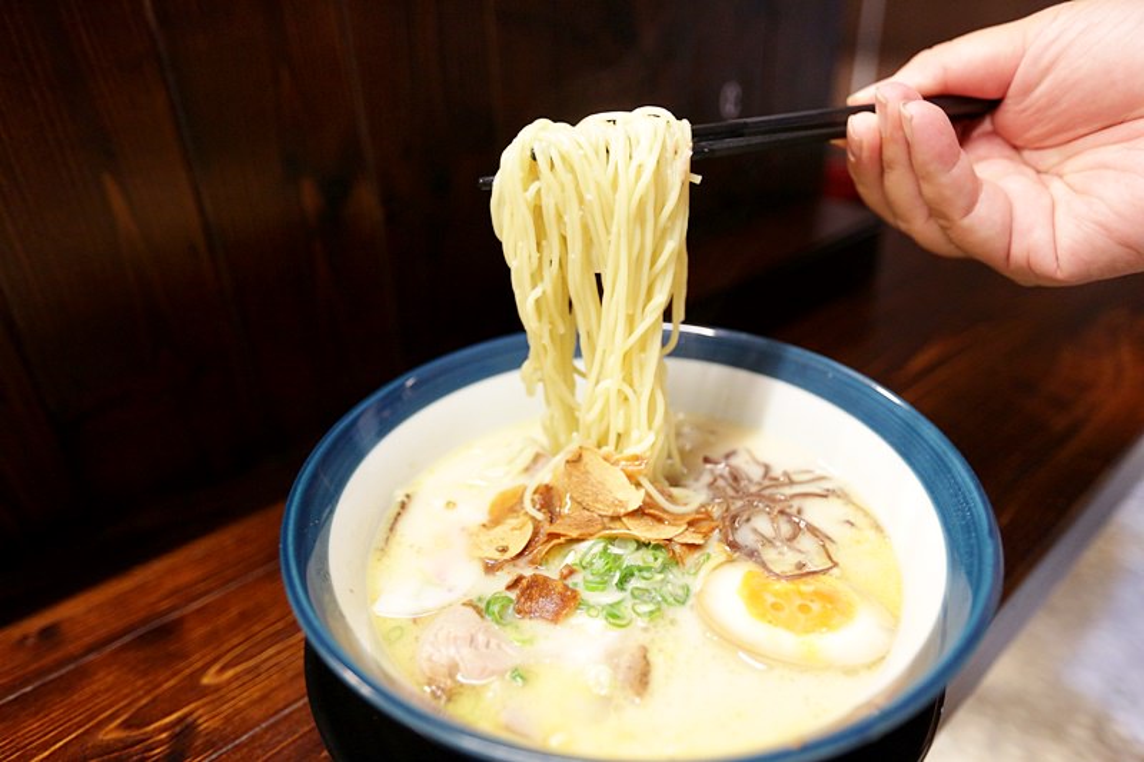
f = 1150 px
(1) Would you mind estimating how wide the black chopsticks is? In centimetres, please.
Solution: 0.9 centimeters
(2) How far apart, point to point, are the pork slice located at 464,649 and the black chopsticks located at 795,126?
A) 10.0 centimeters B) 5.3 centimeters C) 18.7 centimeters
Solution: C)
(3) How long is the soft-boiled egg at its longest point?
A) 9.6 centimeters B) 5.7 centimeters
Solution: B)
(4) Check whether the width of the pork slice located at 464,649 is under 1.2 centimeters.
A) Yes B) No
Solution: B)
(5) Range to the black chopsticks?
A) 19.3 centimeters B) 35.8 centimeters C) 123.0 centimeters D) 66.3 centimeters
Solution: B)
